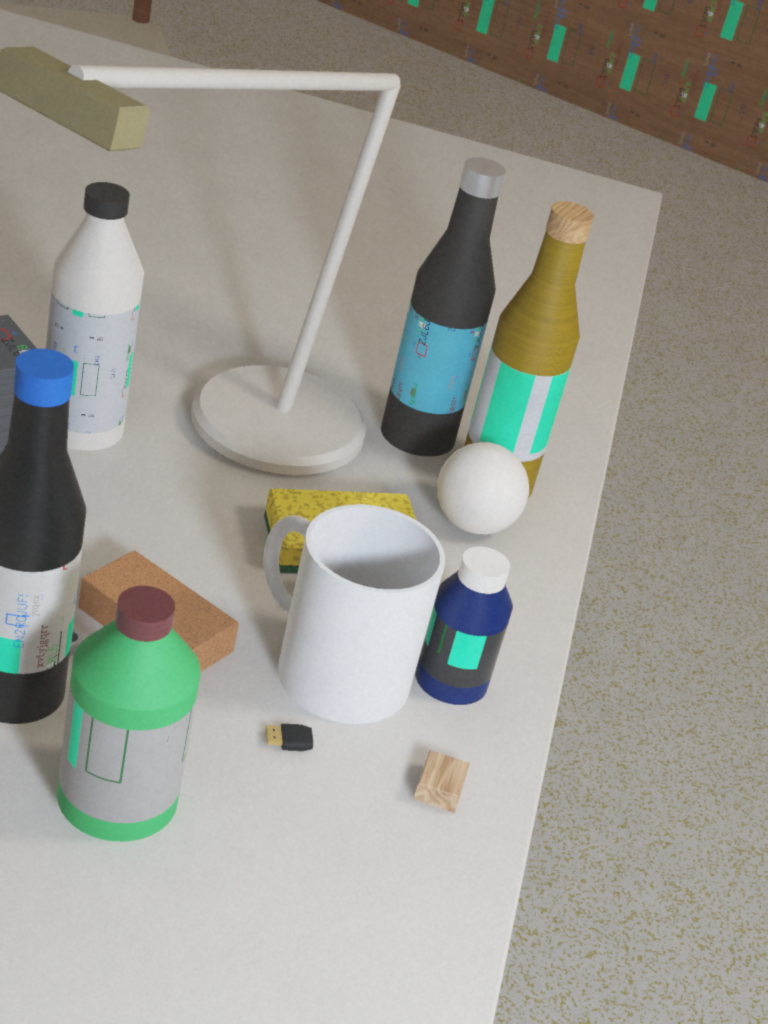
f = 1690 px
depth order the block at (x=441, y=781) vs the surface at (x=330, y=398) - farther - The surface at (x=330, y=398)
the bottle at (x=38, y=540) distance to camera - 35.9 inches
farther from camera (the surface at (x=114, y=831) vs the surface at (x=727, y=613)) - The surface at (x=727, y=613)
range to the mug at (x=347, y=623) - 39.4 inches
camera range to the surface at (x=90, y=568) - 44.0 inches
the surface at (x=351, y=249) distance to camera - 61.4 inches
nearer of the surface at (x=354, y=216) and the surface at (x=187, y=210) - The surface at (x=354, y=216)
